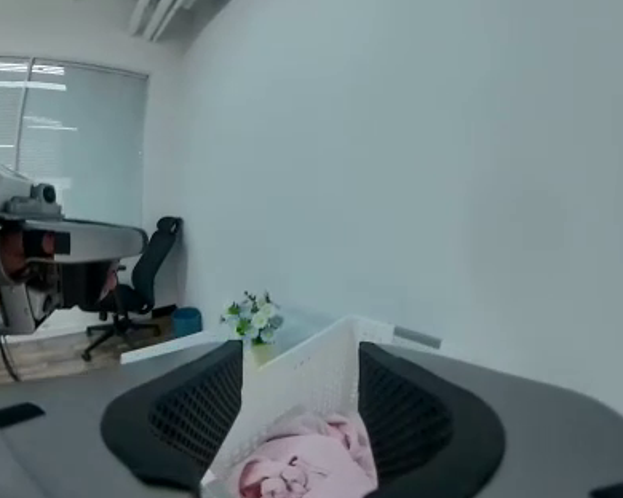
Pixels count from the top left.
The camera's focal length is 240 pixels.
A string stretched from point 160,177 to the basket at pixel 315,391 would measure 2.26 m.
In this photo, of point 246,21 and point 404,144, the one closer to the camera is point 404,144.
The basket at pixel 315,391 appears at a camera distance of 0.38 m.
From where the picture was taken, point 160,177 is about 1.92 m away.
From the lens, point 192,138 is about 1.55 m away.
Comparing point 226,176 and point 472,315, the smaller distance from the camera belongs to point 472,315.
Point 472,315 and point 226,176 sit about 1.26 m from each other.
